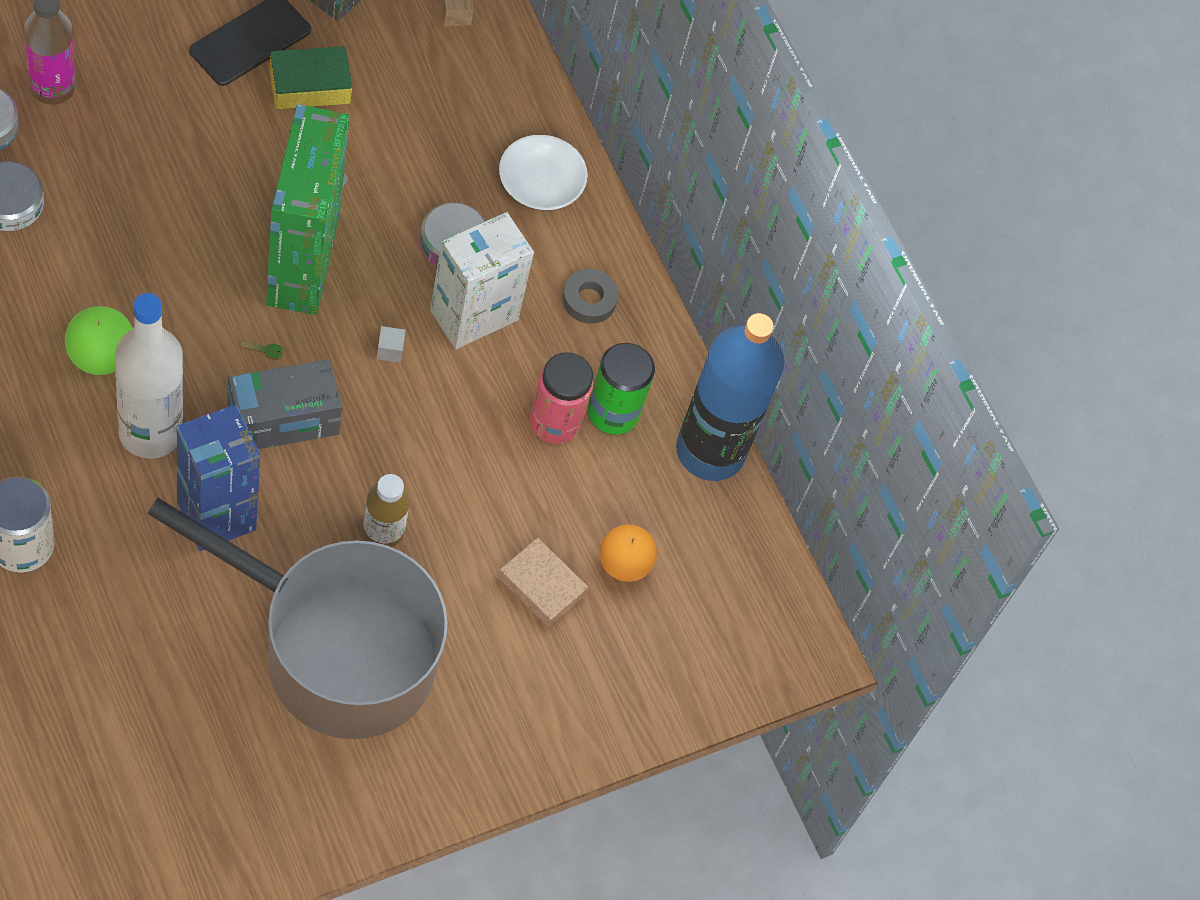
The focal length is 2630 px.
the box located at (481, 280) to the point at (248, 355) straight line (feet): 1.0
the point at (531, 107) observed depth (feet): 11.3
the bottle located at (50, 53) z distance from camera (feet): 10.6
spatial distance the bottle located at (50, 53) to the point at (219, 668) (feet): 2.6
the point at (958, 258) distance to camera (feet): 14.2
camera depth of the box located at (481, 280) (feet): 10.2
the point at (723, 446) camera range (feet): 10.3
